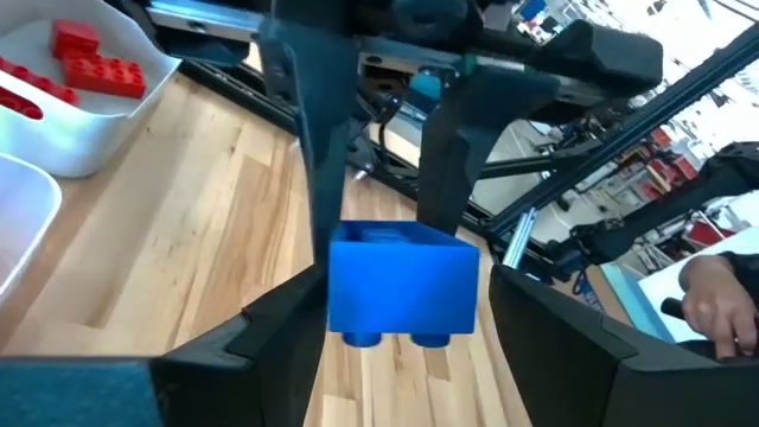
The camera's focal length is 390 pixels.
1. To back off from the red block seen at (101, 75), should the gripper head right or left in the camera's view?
right
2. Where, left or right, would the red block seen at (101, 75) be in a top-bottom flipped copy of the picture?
left
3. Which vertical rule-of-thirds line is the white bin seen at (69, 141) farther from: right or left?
right
